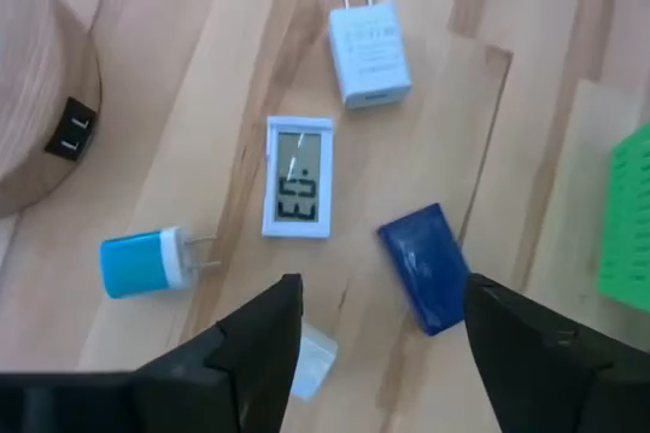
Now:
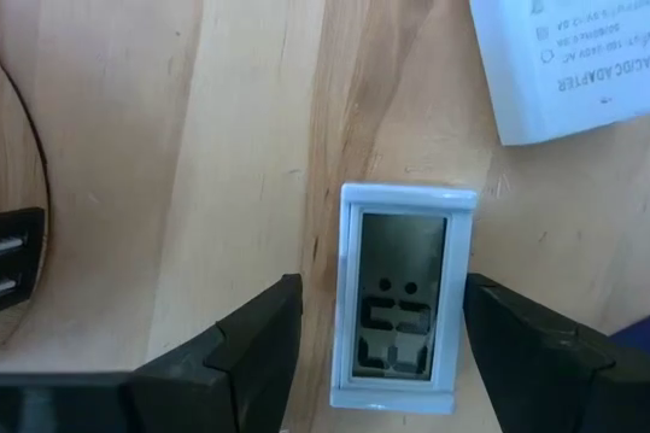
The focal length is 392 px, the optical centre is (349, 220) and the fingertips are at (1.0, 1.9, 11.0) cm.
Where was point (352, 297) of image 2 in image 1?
[273, 177]
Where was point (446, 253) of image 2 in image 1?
[321, 153]
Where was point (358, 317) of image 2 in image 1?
[277, 188]
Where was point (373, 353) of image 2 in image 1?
[286, 209]
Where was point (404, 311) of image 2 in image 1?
[302, 185]
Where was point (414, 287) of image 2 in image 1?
[306, 172]
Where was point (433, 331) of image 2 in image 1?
[317, 195]
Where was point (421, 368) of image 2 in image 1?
[312, 217]
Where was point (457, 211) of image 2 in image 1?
[325, 130]
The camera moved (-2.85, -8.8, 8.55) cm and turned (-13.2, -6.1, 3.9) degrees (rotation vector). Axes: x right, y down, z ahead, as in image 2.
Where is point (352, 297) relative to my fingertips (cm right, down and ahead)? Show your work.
In image 1: (273, 177)
Lens distortion: small
Corrected for the turn = (273, 177) rotated by (13.2, 6.1, -3.9) degrees = (307, 87)
Parallax in y = 87 − 297 = -210 px
Pixels from centre = 87 − 220 = -133 px
Depth = (focal length × move down − pixels from centre × move ahead) ÷ parallax = (392 × (-8.8) − (-133) × 8.55) ÷ (-210) = (-3449.6 − (-1137.15)) ÷ (-210) = -2312.45 ÷ (-210) = 11.0 cm
Right of the camera = (x − centre x) × depth ÷ focal length = (352 − 349) × 11.0 ÷ 392 = 0.1 cm
Down from the camera = (y − centre y) × depth ÷ focal length = (297 − 220) × 11.0 ÷ 392 = 2.2 cm
Offset = (right, down, depth) − fingertips = (0.1, 2.2, 11.0) − (1.0, 1.9, 11.0) = (-0.9, 0.3, 0.0) cm
Would the fingertips close on that exact spot? yes
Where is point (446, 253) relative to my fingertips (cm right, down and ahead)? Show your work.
In image 1: (321, 153)
Lens distortion: small
Corrected for the turn = (321, 153) rotated by (13.2, 6.1, -3.9) degrees = (354, 56)
Parallax in y = 56 − 253 = -197 px
Pixels from centre = 56 − 220 = -164 px
Depth = (focal length × move down − pixels from centre × move ahead) ÷ parallax = (392 × (-8.8) − (-164) × 8.55) ÷ (-197) = (-3449.6 − (-1402.2)) ÷ (-197) = -2047.4 ÷ (-197) = 10.4 cm
Right of the camera = (x − centre x) × depth ÷ focal length = (446 − 349) × 10.4 ÷ 392 = 2.6 cm
Down from the camera = (y − centre y) × depth ÷ focal length = (253 − 220) × 10.4 ÷ 392 = 0.9 cm
Offset = (right, down, depth) − fingertips = (2.6, 0.9, 10.4) − (1.0, 1.9, 11.0) = (1.6, -1.0, -0.6) cm
Would the fingertips close on that exact spot? maybe
